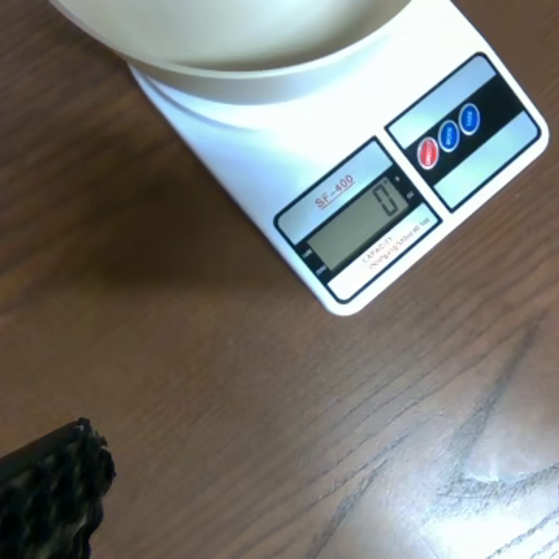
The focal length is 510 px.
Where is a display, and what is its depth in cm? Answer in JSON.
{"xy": [379, 204], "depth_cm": 25.3}
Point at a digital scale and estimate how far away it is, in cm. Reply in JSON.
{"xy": [359, 168], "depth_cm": 25.2}
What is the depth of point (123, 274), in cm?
25.8
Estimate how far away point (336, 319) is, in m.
0.26
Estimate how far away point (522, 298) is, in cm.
27.2
